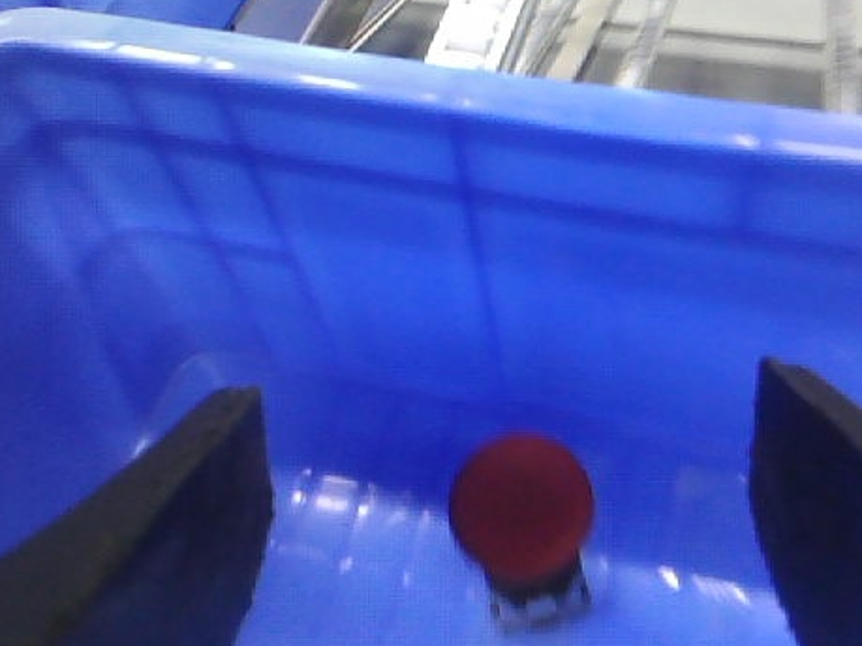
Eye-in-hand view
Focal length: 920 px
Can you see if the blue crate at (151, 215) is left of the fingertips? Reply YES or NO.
YES
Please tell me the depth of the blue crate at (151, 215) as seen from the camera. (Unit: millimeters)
289
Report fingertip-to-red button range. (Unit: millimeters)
130
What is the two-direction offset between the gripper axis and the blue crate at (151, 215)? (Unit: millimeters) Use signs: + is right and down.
(-108, 36)
